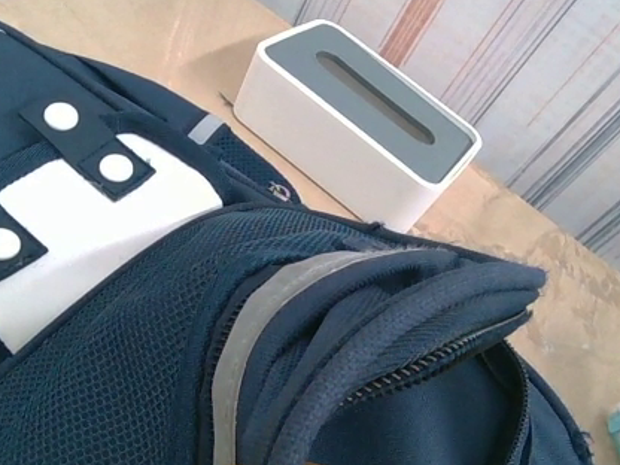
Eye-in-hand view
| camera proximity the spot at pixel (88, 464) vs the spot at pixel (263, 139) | the spot at pixel (88, 464) |
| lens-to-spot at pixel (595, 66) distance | 0.593 m |
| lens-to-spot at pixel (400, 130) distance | 0.465 m |
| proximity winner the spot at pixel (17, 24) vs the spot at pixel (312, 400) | the spot at pixel (312, 400) |
